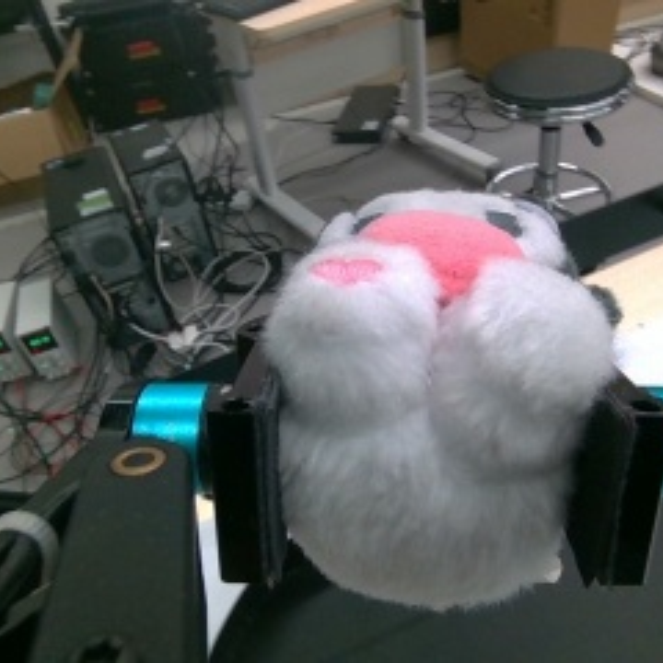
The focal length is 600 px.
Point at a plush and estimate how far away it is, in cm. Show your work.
Location: (440, 332)
Edge pixels: (283, 386), (586, 412)
Size in the image = √((586 − 283)² + (412 − 386)²) = 304 px
Real size ≈ 4.2 cm
Distance from the camera = focal length × real size ÷ size in the image = 600 × 4.2 ÷ 304 = 8.3 cm
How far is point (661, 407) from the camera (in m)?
0.08
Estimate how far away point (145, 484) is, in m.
0.07
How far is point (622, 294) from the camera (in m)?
0.50
